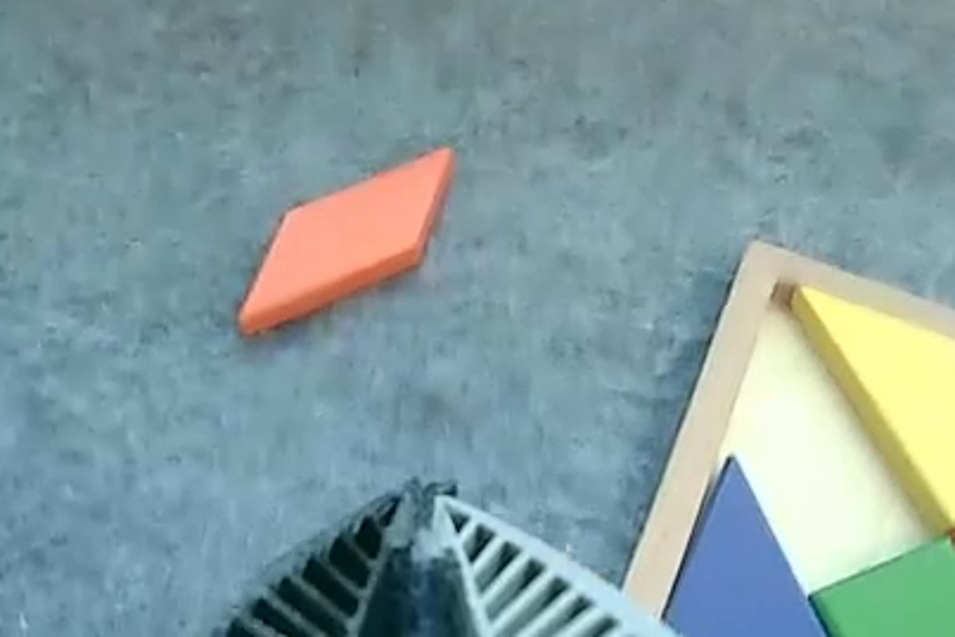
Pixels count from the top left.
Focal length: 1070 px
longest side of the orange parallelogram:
5.7 cm
